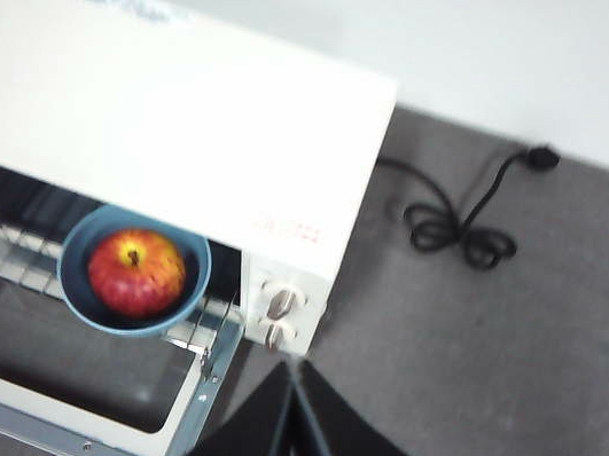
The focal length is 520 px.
Query: Would lifting the bowl located at [109, 218] straight up in the picture leave it on the left side of the image?
Result: yes
Query: Would the apple appear on the right or left if this photo were shown unmirrored?
Result: left
Query: Does the apple lie within pixel columns width / 2 to width?
Result: no
